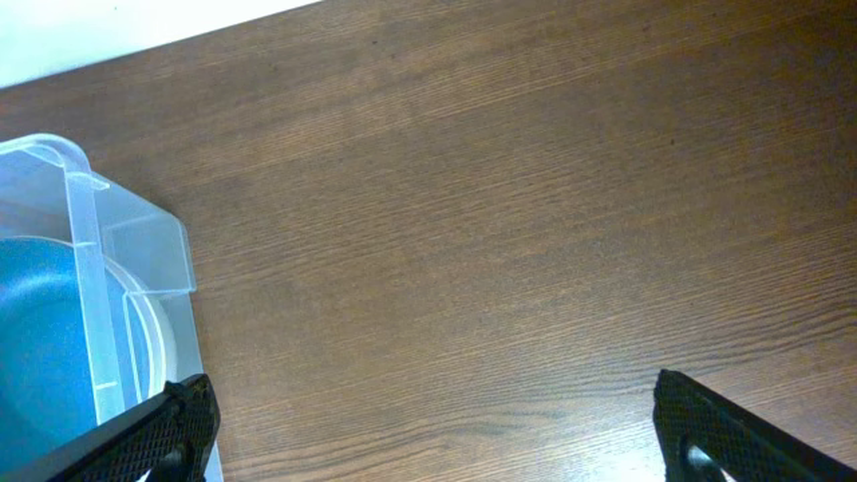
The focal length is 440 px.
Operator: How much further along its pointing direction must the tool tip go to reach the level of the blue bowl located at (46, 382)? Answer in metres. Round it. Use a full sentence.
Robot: Along the gripper's pointing direction, the blue bowl located at (46, 382) lies ahead of the fingertips by 0.19 m.
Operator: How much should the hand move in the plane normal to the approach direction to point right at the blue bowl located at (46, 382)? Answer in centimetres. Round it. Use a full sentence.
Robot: To line the gripper up with the blue bowl located at (46, 382) in its own frame, it should move 30 cm to the left and 17 cm down.
